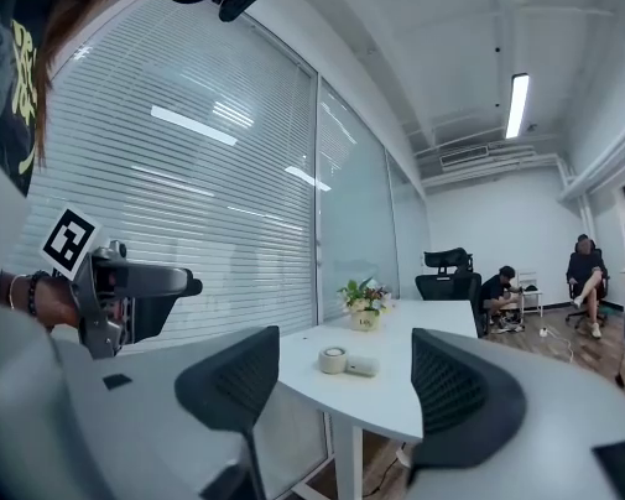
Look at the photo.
What is the distance between the camera and pixel [433, 207] (metres)? Leave out the unit.
Answer:
3.40
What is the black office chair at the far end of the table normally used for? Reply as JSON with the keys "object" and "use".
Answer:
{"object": "black office chair", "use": "sitting on, usually while working at a desk or table"}
how far away is pixel [443, 177] from the fan @ [345, 362]
(in metres) Leave out the unit.
Answer:
3.95
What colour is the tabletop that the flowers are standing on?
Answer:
White
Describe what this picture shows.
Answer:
Seen between two black gripper fingers, a white table holds a small pale handheld device and a pot of flowers beside a glass partition with blinds, while two people sit further back in the room.
